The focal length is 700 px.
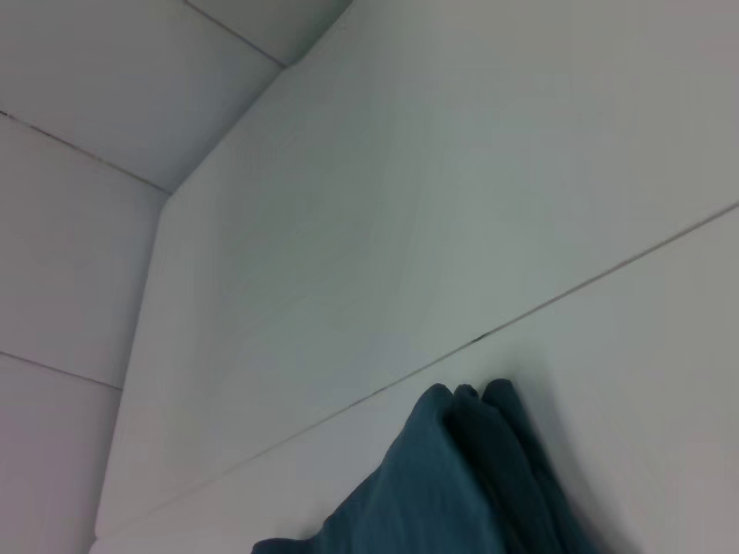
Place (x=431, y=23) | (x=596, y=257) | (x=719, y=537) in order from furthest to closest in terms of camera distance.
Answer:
(x=431, y=23) → (x=596, y=257) → (x=719, y=537)

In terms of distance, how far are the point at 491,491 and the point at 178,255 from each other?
0.819 metres

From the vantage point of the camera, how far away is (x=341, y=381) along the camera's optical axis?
0.610 meters

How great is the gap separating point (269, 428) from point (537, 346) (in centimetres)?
32.5

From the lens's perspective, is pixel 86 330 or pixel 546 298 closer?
pixel 546 298

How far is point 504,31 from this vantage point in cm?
61.9

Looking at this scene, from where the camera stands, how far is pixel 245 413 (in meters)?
0.729

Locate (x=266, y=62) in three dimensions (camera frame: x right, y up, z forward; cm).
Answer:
(-16.2, 31.8, 103.0)

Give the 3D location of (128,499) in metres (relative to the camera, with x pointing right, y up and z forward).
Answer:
(-0.313, -0.277, 0.891)

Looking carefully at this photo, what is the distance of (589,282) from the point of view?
43.7 centimetres

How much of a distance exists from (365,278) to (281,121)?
0.416m

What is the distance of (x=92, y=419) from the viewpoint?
1033 mm

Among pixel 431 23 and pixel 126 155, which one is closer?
pixel 431 23

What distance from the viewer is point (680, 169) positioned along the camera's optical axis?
0.415 meters

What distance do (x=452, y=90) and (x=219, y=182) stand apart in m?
0.536

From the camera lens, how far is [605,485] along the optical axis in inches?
14.74

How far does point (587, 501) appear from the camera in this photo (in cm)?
38.0

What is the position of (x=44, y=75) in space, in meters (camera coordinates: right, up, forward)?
(-0.501, 0.308, 1.064)

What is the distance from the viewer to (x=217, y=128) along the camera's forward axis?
114.7 cm

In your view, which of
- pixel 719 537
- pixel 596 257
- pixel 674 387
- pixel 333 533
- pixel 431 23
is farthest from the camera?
pixel 431 23

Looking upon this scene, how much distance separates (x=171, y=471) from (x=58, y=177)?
0.588 meters

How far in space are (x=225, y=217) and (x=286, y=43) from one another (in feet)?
0.862

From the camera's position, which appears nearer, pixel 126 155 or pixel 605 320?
pixel 605 320
